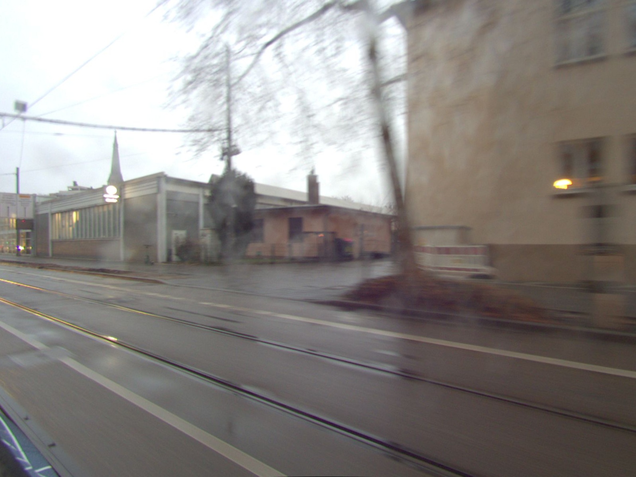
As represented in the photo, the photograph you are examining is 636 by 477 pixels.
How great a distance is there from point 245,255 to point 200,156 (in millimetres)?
9380

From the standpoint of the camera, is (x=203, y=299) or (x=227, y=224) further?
(x=227, y=224)

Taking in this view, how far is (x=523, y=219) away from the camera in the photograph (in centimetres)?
1206

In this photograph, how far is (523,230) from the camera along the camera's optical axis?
39.6ft

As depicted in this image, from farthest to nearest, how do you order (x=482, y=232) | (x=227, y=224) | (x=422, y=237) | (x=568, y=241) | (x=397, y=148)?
1. (x=227, y=224)
2. (x=482, y=232)
3. (x=422, y=237)
4. (x=568, y=241)
5. (x=397, y=148)

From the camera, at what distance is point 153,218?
27035mm

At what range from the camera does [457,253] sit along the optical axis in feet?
44.6

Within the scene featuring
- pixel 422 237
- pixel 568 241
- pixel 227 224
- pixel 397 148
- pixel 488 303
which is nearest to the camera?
pixel 488 303

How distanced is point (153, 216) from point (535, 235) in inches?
916

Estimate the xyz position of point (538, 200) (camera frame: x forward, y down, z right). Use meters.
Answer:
(11.87, -1.12, 6.68)

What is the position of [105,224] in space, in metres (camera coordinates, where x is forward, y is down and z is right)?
(32.32, -1.08, -17.15)

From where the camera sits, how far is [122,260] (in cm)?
3011

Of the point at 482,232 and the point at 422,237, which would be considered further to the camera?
the point at 482,232

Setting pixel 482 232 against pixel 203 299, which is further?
pixel 482 232

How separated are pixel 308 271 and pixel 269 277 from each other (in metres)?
2.48

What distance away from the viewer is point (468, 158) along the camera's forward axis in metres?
20.2

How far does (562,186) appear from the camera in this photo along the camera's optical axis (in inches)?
465

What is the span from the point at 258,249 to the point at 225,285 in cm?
1354

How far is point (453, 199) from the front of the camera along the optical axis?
20.6 m

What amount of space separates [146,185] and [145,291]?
1799cm

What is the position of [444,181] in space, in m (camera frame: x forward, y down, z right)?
(20.73, -2.91, 6.67)

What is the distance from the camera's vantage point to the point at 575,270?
11.4 metres

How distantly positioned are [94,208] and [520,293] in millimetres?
35874
